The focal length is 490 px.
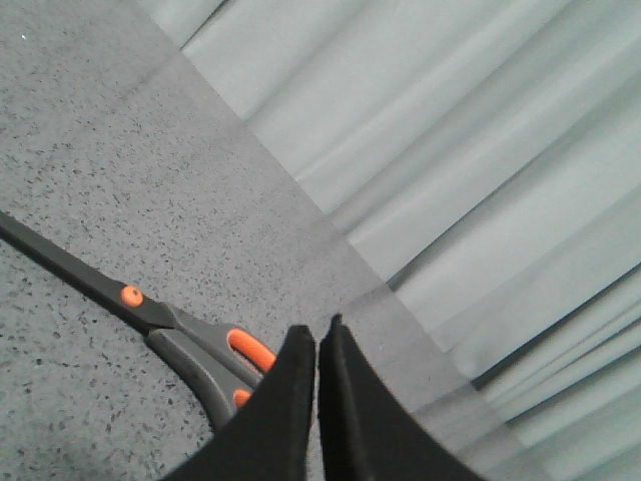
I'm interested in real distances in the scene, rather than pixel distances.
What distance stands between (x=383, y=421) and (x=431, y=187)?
566 millimetres

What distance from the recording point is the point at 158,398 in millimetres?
202

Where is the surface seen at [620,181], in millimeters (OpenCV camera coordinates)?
(379, -49, 632)

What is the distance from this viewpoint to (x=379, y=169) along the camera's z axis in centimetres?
62.8

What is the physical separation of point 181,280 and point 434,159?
0.44 meters

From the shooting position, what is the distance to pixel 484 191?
653mm

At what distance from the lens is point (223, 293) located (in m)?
0.30

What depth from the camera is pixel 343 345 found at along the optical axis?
0.10 metres

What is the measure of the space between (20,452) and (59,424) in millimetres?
16

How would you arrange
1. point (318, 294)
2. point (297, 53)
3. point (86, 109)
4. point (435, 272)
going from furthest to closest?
point (435, 272) > point (297, 53) > point (318, 294) > point (86, 109)

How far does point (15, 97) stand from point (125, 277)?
10.7 centimetres

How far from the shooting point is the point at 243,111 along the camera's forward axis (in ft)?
1.92

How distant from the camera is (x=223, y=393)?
0.727 ft

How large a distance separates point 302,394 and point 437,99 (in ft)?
1.81

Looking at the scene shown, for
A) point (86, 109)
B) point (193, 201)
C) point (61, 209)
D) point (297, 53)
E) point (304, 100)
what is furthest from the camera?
point (304, 100)

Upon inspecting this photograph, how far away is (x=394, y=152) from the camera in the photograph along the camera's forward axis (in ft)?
2.04

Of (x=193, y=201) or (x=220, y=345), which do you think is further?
(x=193, y=201)

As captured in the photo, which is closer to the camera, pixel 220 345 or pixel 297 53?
pixel 220 345

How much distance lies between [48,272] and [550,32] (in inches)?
23.19

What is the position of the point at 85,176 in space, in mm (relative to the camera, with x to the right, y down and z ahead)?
(-120, -22, 254)

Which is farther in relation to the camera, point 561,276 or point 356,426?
point 561,276

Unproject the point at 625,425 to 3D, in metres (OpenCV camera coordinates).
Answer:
(0.518, 0.349, 0.848)

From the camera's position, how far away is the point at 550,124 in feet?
2.00
